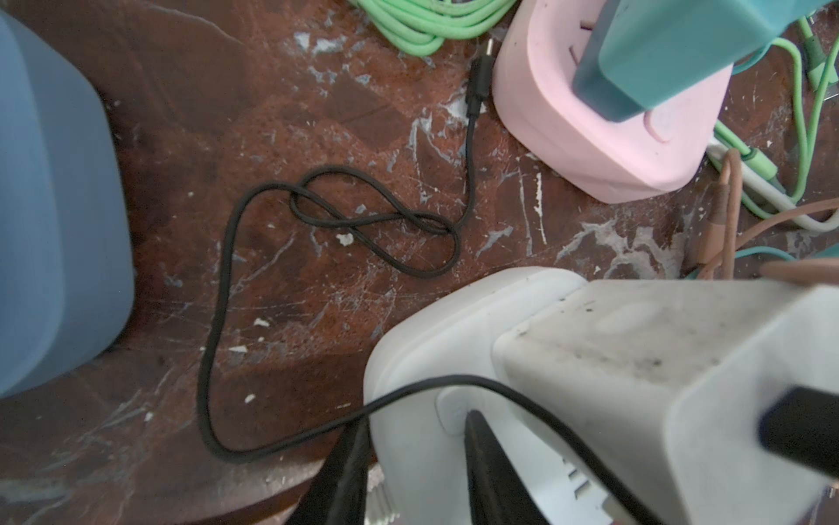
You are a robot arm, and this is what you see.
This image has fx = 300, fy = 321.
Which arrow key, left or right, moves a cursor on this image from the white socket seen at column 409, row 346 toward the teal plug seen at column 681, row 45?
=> right
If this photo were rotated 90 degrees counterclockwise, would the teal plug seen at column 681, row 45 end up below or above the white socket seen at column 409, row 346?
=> above
